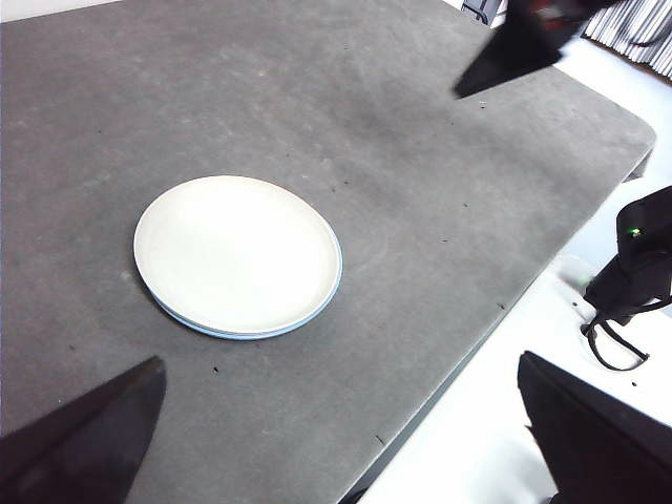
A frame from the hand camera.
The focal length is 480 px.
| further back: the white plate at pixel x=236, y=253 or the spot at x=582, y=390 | the white plate at pixel x=236, y=253 |
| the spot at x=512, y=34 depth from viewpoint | 37 cm |
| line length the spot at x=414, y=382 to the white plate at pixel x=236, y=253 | 23 cm |
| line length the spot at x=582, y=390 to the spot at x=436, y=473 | 36 cm |
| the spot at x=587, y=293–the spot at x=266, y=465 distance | 42 cm |
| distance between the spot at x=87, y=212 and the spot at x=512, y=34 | 45 cm |
